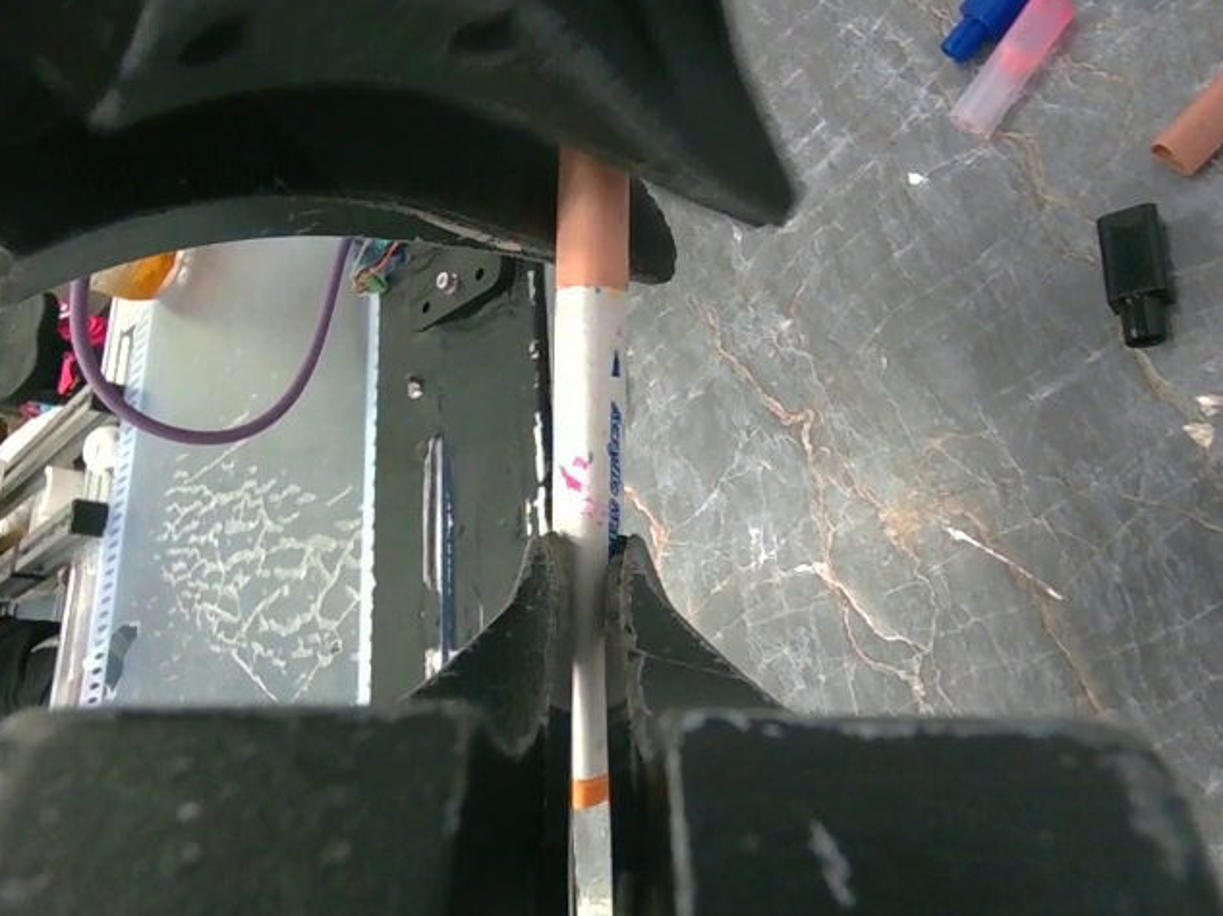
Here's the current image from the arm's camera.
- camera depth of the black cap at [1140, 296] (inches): 7.7
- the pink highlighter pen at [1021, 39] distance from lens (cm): 23.2
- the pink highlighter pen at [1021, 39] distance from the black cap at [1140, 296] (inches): 3.4
